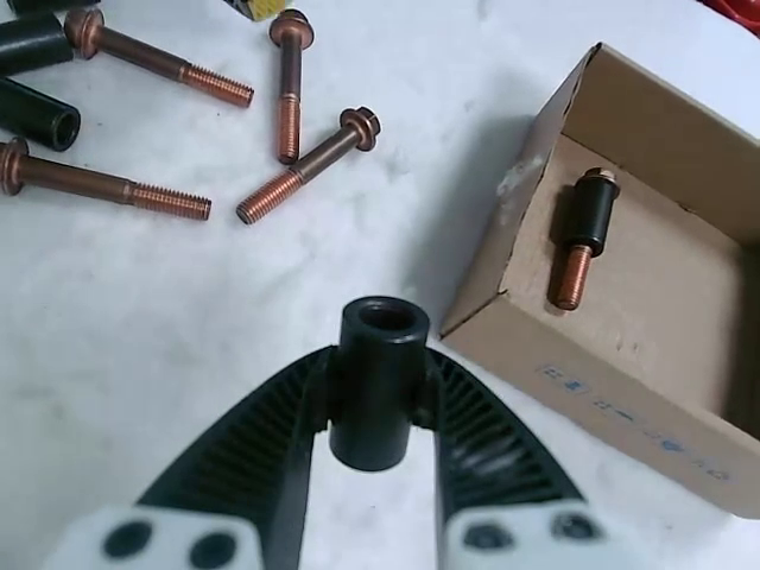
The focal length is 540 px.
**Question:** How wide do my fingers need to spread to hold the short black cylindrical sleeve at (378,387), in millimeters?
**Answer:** Roughly 19 mm.

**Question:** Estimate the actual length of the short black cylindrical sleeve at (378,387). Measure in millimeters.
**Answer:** Roughly 41 mm.

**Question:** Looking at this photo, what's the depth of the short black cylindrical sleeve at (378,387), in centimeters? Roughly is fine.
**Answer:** Roughly 12 cm.

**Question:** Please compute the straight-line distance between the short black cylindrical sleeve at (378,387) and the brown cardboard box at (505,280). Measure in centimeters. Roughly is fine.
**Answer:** Roughly 8 cm.

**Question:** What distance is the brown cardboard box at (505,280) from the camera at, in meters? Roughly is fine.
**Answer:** Roughly 0.18 m.

